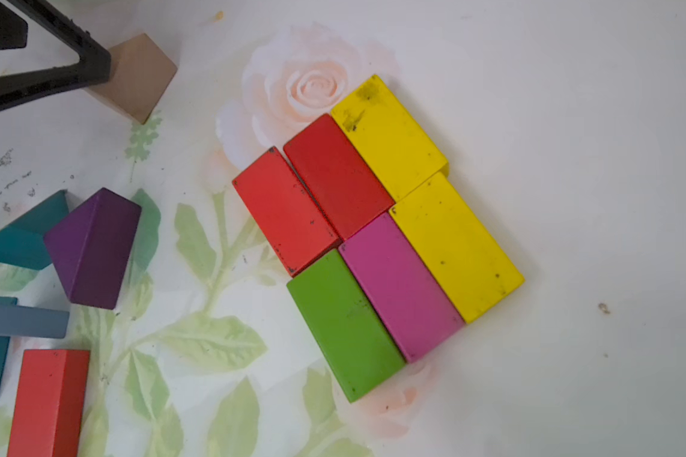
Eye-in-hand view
Q1. Check whether the width of the six-brick slab is under 5.8 cm.
1: No
2: Yes
A1. 1: No

